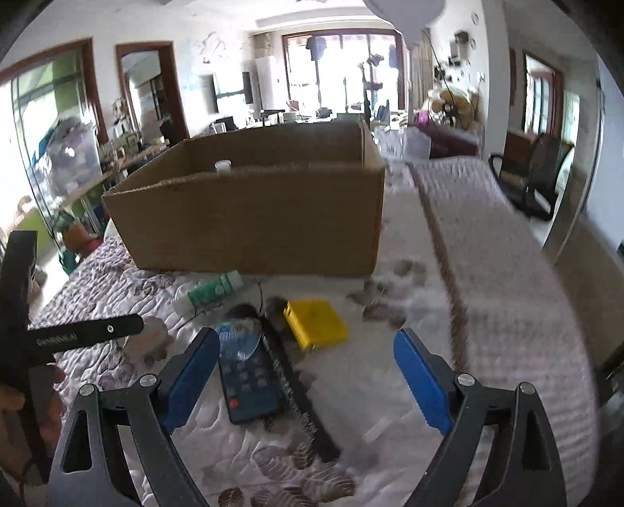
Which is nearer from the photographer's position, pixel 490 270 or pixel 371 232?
pixel 371 232

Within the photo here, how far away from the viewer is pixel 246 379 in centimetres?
16.0

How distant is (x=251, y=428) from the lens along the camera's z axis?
0.138 m

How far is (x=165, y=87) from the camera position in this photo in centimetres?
213.3

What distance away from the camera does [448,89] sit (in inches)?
66.93

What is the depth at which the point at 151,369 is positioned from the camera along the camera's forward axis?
0.172 metres

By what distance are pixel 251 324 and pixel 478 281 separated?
24.4 cm

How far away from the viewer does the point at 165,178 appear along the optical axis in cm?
34.0

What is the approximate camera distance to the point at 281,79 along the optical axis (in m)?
3.754

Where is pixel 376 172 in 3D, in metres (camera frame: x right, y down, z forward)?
(0.051, -0.063, 0.179)

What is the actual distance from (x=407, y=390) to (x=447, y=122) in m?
2.520

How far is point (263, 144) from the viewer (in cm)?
37.2

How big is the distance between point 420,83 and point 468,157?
13.874 ft

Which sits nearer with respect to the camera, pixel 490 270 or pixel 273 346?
pixel 273 346

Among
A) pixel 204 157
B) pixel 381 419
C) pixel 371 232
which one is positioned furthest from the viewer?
pixel 204 157

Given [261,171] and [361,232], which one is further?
[361,232]

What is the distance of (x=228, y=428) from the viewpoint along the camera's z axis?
13.7cm

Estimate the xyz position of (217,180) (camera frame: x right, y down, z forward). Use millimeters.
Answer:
(-82, -64, 193)

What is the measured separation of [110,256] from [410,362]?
18.34 inches

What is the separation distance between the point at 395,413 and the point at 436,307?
0.104 m

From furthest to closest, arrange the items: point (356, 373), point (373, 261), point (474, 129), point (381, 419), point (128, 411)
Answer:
point (474, 129)
point (373, 261)
point (356, 373)
point (381, 419)
point (128, 411)

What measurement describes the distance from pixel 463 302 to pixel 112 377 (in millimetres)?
361

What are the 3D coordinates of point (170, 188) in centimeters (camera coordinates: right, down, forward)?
(-13.6, -6.5, 20.0)
